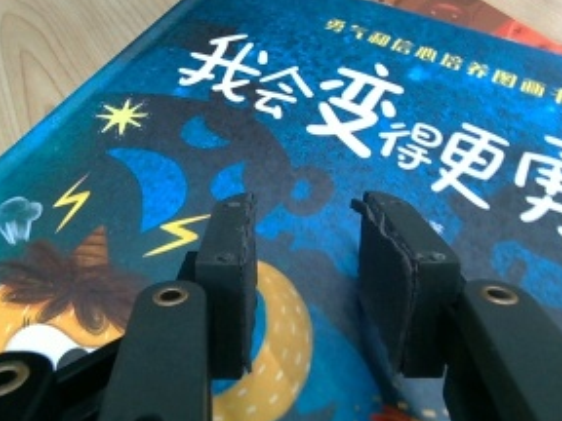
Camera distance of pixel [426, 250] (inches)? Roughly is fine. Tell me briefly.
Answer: Measured from the camera, pixel [426, 250] is 3 in away.
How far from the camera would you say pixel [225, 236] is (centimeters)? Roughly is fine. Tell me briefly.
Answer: From where the picture was taken, pixel [225, 236] is about 8 cm away.
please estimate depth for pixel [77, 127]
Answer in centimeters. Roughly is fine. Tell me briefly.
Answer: Relative to the camera, pixel [77, 127] sits at a depth of 14 cm.
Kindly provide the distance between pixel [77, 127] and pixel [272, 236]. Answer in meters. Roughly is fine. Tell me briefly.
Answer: Between pixel [77, 127] and pixel [272, 236], the distance is 0.08 m.
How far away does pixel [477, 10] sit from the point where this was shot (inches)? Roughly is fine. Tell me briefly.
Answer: Along the camera's viewing axis, pixel [477, 10] is 7 in out.
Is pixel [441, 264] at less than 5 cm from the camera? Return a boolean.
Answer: false
